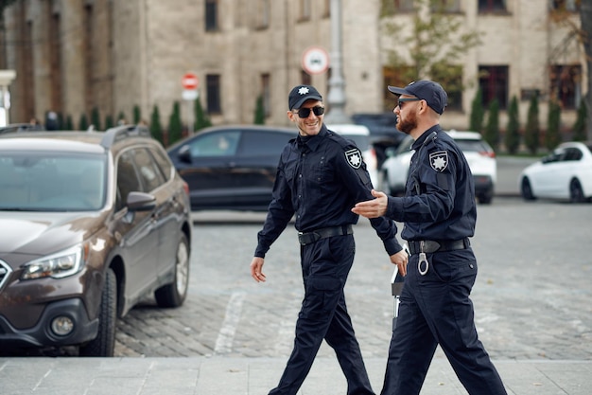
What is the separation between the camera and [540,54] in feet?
155

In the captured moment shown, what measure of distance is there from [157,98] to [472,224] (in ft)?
157

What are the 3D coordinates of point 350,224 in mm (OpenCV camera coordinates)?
(301, 152, 6586)

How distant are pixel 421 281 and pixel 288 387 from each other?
1.09 meters

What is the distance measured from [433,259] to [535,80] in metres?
43.0

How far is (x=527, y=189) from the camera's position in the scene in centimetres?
2836

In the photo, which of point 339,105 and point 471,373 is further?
point 339,105

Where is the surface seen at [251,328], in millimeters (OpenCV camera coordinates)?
(-388, 1129, 10273)

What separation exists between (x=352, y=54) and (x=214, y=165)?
25855 mm

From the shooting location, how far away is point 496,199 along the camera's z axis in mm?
29203

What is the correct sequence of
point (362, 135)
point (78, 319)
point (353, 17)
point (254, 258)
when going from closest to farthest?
1. point (254, 258)
2. point (78, 319)
3. point (362, 135)
4. point (353, 17)

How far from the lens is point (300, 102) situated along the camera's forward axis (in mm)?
6488

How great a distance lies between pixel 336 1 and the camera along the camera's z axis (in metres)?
28.9

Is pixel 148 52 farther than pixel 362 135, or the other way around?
pixel 148 52

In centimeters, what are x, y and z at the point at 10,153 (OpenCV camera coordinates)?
(-235, -36, 980)

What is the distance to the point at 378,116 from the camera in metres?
37.4

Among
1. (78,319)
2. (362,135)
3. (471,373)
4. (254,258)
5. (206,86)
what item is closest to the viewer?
(471,373)

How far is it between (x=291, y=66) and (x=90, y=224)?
4114 cm

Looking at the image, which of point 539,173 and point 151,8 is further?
point 151,8

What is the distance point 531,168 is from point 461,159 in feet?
75.4

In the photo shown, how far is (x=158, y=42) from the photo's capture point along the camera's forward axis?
52812 millimetres

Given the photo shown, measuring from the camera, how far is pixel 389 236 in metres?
6.59

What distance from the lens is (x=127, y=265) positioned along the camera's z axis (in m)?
9.12
